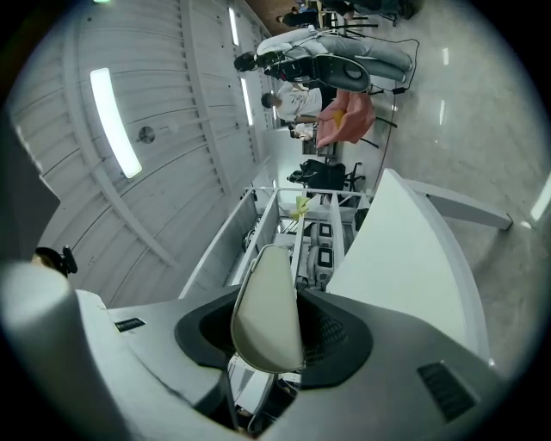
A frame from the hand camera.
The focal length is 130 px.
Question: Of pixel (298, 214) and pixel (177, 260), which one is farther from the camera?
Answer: Pixel (177, 260) is the farther one.

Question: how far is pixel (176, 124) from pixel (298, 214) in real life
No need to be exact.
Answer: roughly 1.9 m

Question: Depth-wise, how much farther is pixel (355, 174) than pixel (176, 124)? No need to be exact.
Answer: Pixel (355, 174) is farther by 1.1 m.

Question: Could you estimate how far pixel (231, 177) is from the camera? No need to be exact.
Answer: I'd say 3.1 m.

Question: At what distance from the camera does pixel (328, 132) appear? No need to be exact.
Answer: Depth: 1.5 m.

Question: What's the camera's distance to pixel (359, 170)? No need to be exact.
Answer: 2.1 m, roughly.

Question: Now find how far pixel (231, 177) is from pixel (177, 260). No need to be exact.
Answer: roughly 2.3 m

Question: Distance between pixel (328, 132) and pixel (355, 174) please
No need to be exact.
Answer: They're about 1.2 m apart.

